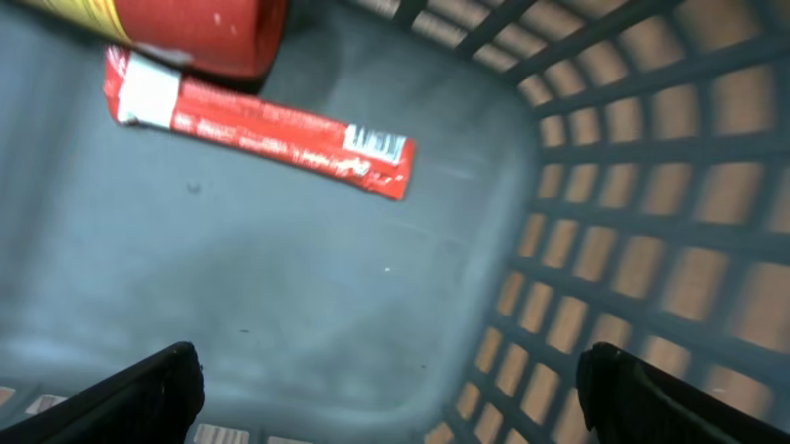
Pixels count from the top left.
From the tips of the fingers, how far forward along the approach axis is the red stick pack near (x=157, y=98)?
approx. 12.4 cm
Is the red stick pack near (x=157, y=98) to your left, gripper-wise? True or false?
true
